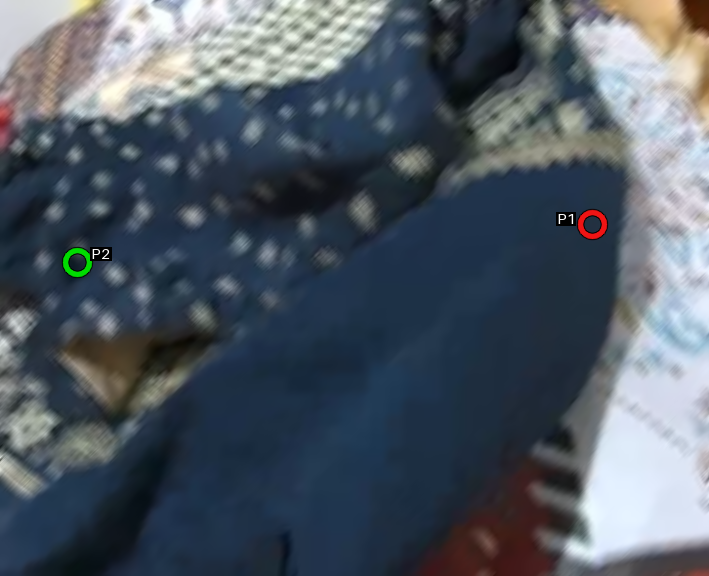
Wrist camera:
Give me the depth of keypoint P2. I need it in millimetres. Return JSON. {"value_mm": 340}
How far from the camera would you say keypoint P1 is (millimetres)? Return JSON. {"value_mm": 153}
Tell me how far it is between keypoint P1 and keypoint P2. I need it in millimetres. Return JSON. {"value_mm": 287}
